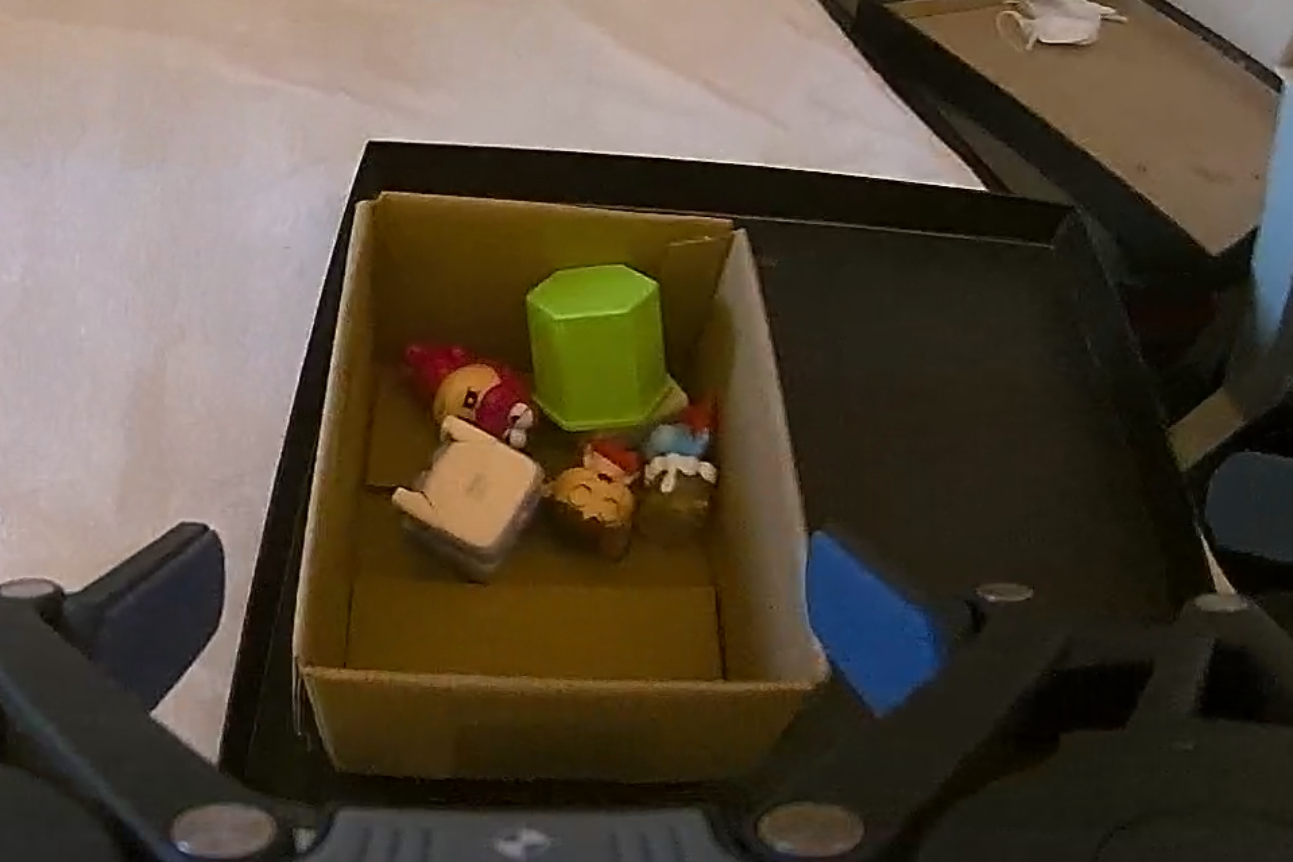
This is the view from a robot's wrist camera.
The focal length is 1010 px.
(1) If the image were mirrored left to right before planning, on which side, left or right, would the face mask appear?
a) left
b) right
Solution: a
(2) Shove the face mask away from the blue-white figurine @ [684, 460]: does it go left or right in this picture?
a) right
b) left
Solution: a
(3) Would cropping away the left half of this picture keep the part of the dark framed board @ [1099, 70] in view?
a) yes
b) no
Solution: a
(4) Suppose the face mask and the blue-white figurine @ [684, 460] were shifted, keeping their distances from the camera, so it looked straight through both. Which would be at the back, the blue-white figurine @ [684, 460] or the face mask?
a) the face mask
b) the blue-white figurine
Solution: a
